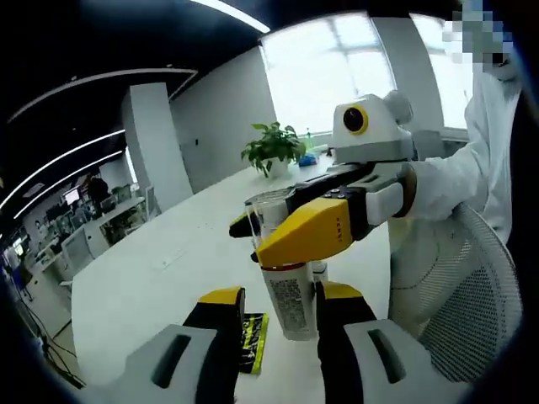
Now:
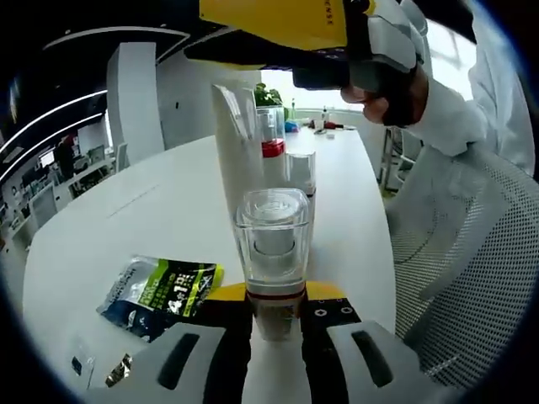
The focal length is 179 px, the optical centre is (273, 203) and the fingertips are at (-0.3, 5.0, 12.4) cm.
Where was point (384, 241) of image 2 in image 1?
[384, 279]
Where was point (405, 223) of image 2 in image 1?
[406, 261]
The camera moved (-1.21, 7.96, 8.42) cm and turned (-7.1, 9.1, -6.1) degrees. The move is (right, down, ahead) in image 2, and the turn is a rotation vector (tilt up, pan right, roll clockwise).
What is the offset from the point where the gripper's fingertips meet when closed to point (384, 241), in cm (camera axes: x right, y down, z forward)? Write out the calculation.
Match in image 1: (384, 279)
Lens distortion: too large to triangulate
Estimated depth ≈ 21.3 cm
Right of the camera ≈ 15.6 cm
Down from the camera ≈ 5.5 cm
Offset = (right, down, depth) - fingertips = (15.6, 5.5, 21.3) - (-0.3, 5.0, 12.4) = (15.9, 0.5, 8.9) cm
Between the fingers? no
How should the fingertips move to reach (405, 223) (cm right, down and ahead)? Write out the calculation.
Match in image 1: (406, 261)
Lens distortion: too large to triangulate
Estimated depth ≈ 23.1 cm
Right of the camera ≈ 21.4 cm
Down from the camera ≈ 3.3 cm
Offset = (right, down, depth) - fingertips = (21.4, 3.3, 23.1) - (-0.3, 5.0, 12.4) = (21.7, -1.7, 10.7) cm
Between the fingers? no
